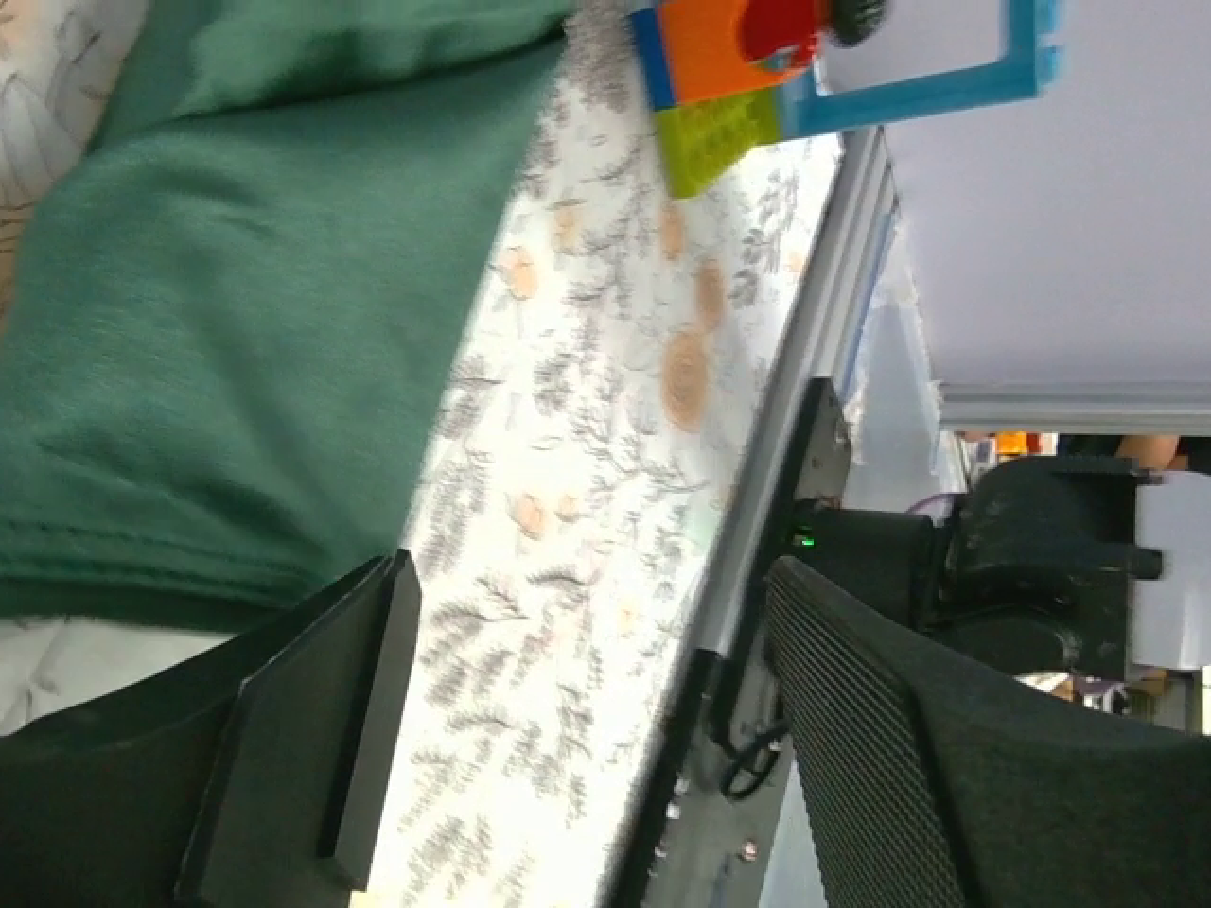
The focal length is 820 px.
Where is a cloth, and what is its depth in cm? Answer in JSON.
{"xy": [235, 330], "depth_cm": 12.9}
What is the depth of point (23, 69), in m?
0.126
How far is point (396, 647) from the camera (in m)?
0.132
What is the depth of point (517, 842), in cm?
24.0
